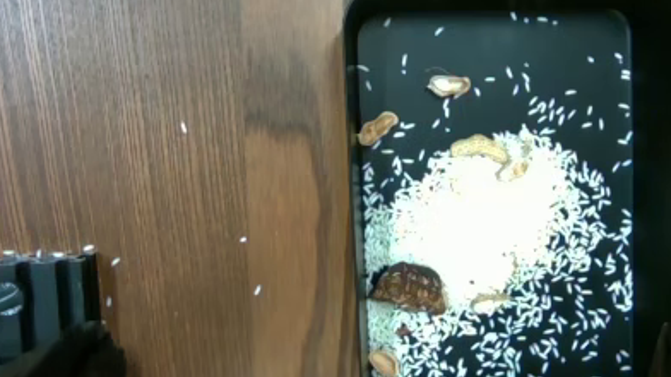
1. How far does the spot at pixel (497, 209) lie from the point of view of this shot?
0.325m.
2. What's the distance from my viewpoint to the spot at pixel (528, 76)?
0.317m.
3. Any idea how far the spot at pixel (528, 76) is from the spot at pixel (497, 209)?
0.081m.
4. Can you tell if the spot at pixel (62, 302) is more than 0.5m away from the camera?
Nope.
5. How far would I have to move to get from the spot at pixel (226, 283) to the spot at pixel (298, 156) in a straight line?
0.084m.
